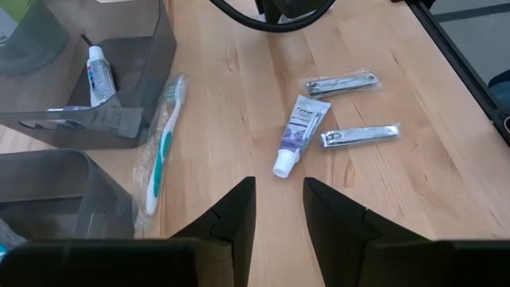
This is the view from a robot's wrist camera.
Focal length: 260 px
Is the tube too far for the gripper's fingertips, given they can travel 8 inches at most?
Yes.
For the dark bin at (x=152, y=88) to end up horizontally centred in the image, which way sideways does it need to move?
Right.
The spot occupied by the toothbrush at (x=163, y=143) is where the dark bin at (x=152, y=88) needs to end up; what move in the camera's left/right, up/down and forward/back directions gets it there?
0.6 inches right; 2.3 inches down; 0.2 inches back.
